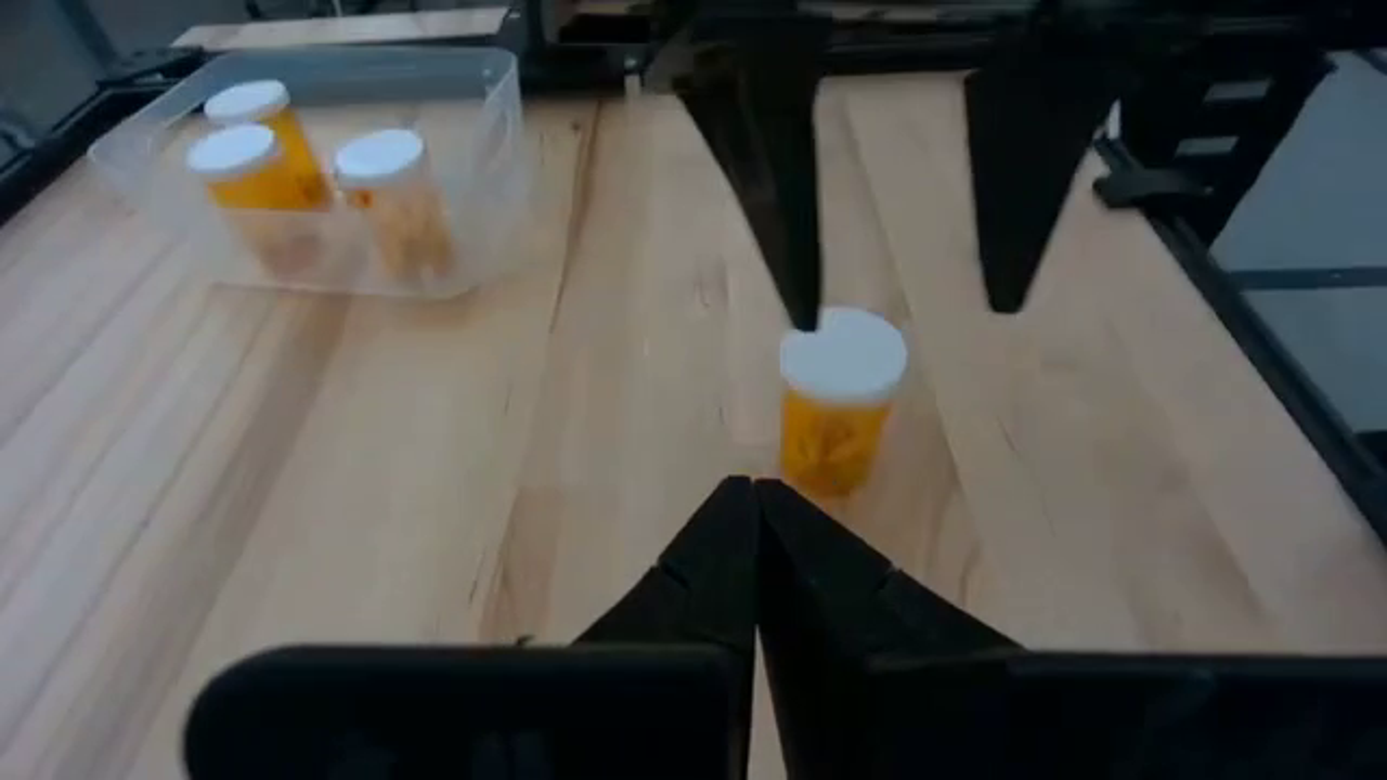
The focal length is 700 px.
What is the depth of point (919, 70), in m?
0.56
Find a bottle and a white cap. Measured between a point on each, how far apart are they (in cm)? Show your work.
Bottle: at (382, 159), depth ≈ 35.8 cm
White cap: at (846, 358), depth ≈ 25.0 cm
Gap in the image plane ≈ 24.1 cm
Depth gap = 35.8 - 25.0 = 10.8 cm
Distance = sqrt(gap in the image plane^2 + depth gap^2) = sqrt(24.1^2 + 10.8^2) = 26.4 cm
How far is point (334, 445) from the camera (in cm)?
33.0
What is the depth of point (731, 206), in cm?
44.3
